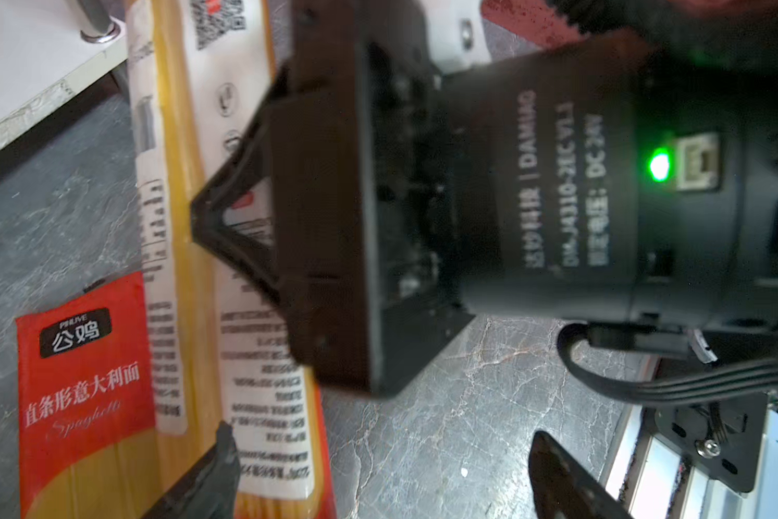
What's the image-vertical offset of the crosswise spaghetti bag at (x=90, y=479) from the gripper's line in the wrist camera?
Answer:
Down by 107 mm.
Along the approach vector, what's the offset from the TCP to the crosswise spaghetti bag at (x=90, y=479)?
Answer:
64 mm.
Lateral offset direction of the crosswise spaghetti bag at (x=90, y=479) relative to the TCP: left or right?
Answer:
Left.
